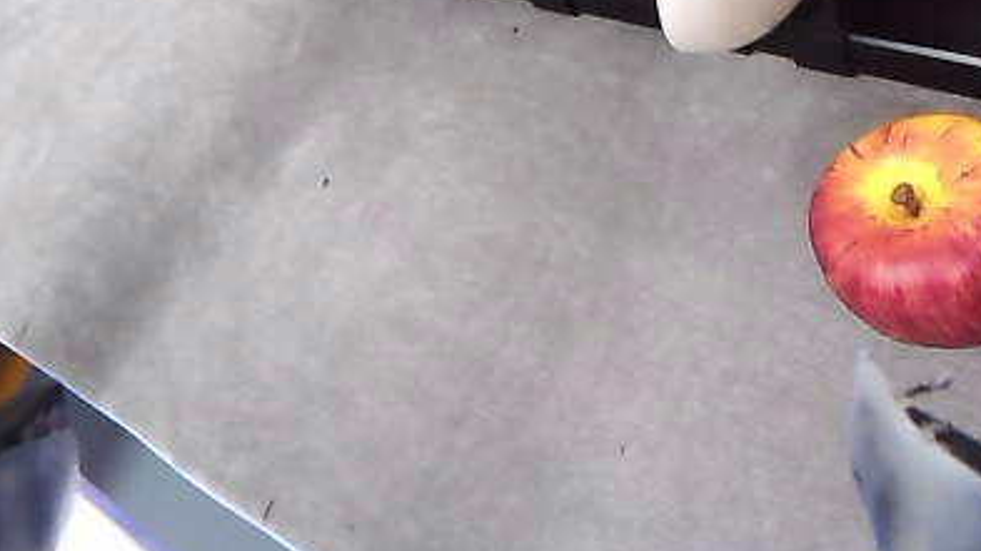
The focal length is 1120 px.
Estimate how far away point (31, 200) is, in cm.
68.7
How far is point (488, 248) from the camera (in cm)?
49.6
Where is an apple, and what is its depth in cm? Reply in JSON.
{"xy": [934, 215], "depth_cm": 33.8}
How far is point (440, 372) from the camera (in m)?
0.48
